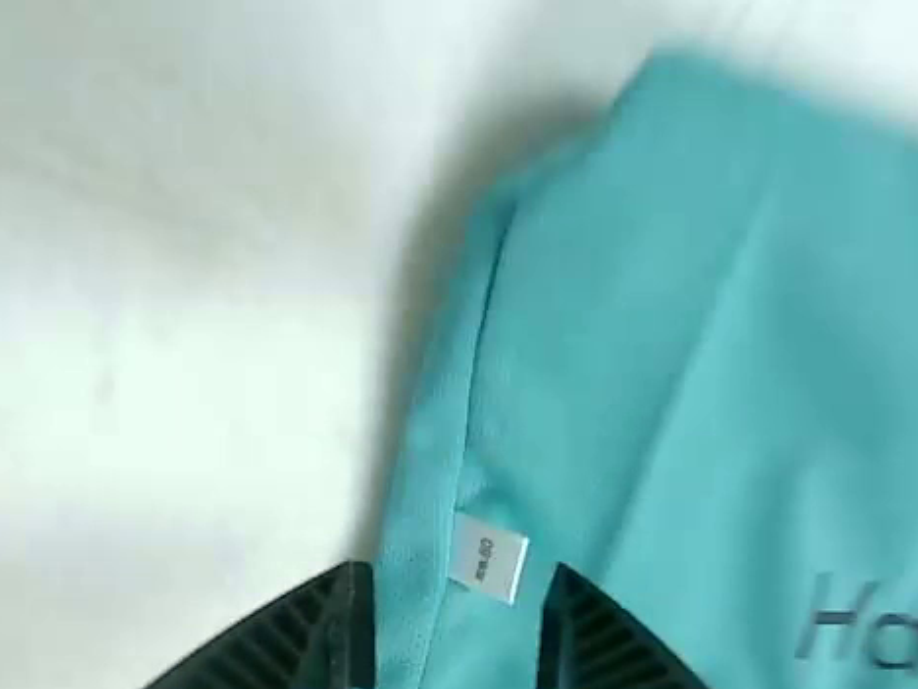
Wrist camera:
The breadth of the small white tag is about fourteen millimetres.
The camera is separated from the small white tag by one hundred sixty-eight millimetres.
From where the picture was taken, the teal shirt is about one hundred sixty-one millimetres away.
